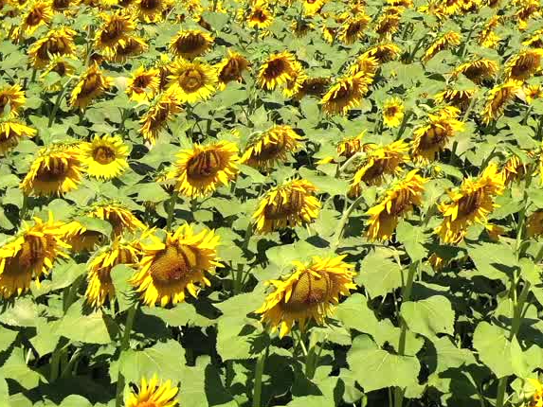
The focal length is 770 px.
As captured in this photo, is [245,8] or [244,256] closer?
[244,256]

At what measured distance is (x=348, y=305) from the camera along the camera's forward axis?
2104 mm

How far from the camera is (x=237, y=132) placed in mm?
3295

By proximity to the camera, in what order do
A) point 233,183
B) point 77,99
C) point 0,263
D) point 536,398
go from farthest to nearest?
point 77,99, point 233,183, point 0,263, point 536,398

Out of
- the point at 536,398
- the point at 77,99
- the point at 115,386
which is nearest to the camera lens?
the point at 536,398

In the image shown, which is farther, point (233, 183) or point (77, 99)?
point (77, 99)

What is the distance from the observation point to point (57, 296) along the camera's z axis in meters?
2.64

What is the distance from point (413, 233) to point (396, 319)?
65 cm

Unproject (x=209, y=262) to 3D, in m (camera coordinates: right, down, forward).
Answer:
(-0.17, 0.17, 2.26)

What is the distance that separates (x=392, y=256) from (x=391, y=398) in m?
0.49

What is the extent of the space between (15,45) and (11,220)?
9.67 feet

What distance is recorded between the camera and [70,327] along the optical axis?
2.16 metres

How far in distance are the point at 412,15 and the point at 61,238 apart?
5.73 m

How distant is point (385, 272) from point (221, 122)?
2503mm

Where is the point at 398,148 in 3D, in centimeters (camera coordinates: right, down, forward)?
(43, -19, 257)

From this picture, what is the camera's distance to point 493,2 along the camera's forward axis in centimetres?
753

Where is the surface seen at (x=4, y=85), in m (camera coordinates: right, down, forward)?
(-1.45, -0.64, 4.27)

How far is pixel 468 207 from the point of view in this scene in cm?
244

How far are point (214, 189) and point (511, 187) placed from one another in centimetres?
119

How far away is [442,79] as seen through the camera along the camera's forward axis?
15.5 ft

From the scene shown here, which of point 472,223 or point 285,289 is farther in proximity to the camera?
point 472,223

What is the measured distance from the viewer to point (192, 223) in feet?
10.5

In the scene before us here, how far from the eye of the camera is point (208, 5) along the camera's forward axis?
7.50m
